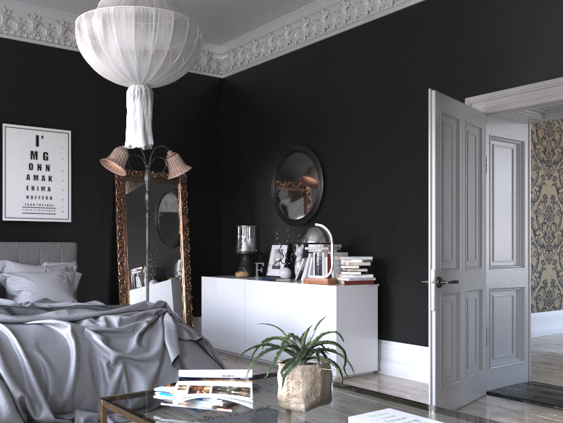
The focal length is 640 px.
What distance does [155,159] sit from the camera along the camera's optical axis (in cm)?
810

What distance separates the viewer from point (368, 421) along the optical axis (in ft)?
7.48

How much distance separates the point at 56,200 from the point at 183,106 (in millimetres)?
2118

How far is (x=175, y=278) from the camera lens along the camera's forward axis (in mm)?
8043

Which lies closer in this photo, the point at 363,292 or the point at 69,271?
the point at 363,292

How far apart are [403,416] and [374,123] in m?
4.53

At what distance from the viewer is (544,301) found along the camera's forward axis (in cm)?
923

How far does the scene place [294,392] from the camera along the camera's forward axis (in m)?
2.61

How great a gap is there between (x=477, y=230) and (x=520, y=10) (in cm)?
180

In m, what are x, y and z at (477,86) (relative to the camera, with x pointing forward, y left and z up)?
(5.62, -1.67, 1.06)

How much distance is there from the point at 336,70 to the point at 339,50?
8.0 inches

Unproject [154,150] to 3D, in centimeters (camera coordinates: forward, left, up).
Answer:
(735, 146, 70)

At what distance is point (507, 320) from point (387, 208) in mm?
1513

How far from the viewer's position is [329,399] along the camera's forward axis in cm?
270

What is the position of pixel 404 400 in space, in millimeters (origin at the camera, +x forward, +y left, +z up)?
(2816, -542, -833)

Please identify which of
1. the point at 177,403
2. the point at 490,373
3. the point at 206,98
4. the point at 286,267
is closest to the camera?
the point at 177,403

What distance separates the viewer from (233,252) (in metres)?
8.47

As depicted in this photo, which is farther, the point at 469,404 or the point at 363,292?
the point at 363,292

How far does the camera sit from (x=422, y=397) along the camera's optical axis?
5304mm

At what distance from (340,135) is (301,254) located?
1.33 m

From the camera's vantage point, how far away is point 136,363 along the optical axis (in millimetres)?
4757

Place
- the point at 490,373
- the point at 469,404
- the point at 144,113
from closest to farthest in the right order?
the point at 144,113, the point at 469,404, the point at 490,373

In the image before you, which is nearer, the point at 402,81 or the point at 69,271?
the point at 402,81
